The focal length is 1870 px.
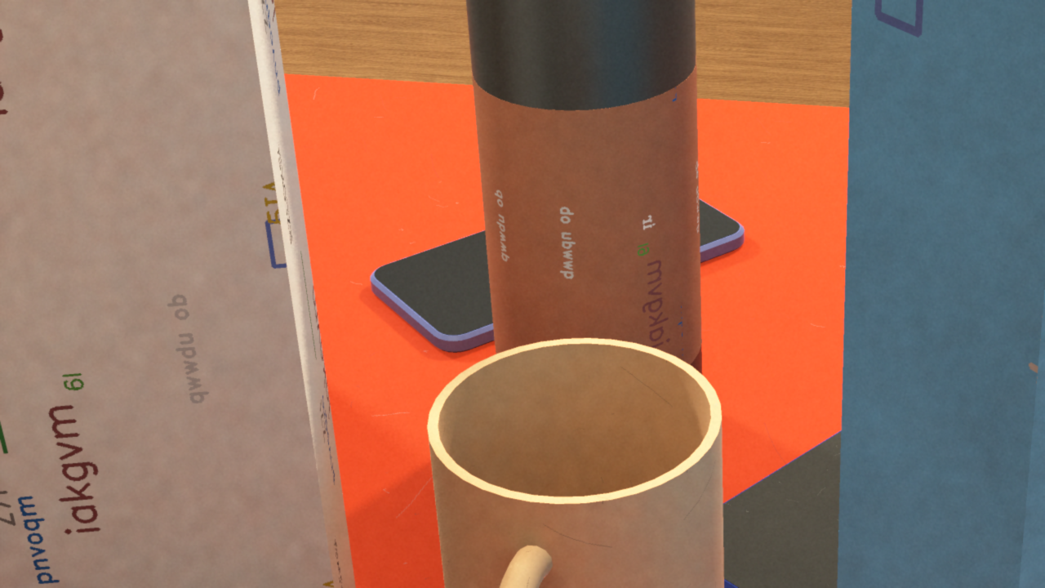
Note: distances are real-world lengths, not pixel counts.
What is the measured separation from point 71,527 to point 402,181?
1.301ft

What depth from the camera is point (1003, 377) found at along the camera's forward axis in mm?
352

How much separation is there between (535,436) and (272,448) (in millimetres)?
95

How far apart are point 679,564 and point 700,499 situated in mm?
19

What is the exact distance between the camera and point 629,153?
2.001ft

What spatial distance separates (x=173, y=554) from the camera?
0.536 metres

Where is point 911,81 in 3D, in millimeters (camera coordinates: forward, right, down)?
(348, 73, -40)

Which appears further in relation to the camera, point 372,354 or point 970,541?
point 372,354

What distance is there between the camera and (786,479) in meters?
0.659

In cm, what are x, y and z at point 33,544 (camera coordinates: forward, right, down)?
(53.2, -13.9, 7.1)

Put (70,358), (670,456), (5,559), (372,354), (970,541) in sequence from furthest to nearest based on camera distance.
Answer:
(372,354), (670,456), (5,559), (70,358), (970,541)

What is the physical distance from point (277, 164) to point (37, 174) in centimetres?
6.1

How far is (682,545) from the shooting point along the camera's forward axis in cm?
51.7

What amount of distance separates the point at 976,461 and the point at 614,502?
5.78 inches

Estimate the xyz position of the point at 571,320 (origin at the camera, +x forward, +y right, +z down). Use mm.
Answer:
(640, 17, 9)

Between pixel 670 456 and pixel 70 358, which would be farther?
pixel 670 456

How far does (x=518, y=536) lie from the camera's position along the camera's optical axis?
506 mm

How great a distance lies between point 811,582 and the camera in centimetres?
60.9

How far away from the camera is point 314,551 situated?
1.767ft

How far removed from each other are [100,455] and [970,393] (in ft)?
0.845

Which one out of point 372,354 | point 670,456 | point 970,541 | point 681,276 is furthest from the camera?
point 372,354

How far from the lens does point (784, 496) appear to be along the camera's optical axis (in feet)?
2.134

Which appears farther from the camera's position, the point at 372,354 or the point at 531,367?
the point at 372,354
